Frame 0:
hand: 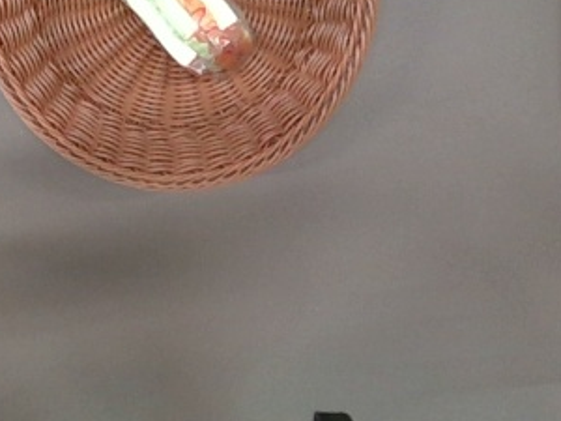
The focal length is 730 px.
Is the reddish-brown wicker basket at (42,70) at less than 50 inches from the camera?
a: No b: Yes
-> b: Yes
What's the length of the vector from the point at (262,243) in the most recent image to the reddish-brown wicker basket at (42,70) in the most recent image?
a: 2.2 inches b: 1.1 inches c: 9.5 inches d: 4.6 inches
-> c: 9.5 inches
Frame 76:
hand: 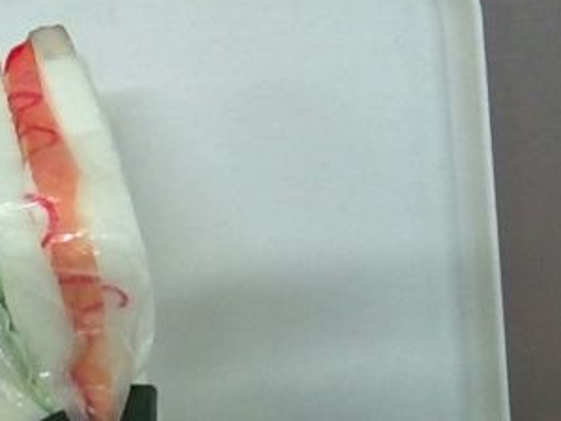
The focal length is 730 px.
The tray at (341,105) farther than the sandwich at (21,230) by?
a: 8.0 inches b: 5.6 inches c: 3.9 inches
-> b: 5.6 inches
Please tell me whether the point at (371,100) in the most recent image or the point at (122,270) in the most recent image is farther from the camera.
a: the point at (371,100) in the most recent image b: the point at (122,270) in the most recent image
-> a: the point at (371,100) in the most recent image
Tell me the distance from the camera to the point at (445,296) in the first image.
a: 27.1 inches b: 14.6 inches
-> a: 27.1 inches
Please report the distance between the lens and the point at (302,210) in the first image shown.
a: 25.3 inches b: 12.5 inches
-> a: 25.3 inches
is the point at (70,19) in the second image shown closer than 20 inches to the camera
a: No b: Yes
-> b: Yes
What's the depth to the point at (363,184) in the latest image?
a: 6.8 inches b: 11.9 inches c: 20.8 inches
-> b: 11.9 inches
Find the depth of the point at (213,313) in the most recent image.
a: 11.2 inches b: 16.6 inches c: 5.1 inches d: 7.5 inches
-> a: 11.2 inches
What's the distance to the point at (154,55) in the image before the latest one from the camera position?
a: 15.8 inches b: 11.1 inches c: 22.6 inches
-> c: 22.6 inches
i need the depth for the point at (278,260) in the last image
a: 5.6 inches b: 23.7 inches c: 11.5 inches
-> c: 11.5 inches
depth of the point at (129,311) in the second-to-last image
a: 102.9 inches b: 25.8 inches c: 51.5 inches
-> b: 25.8 inches
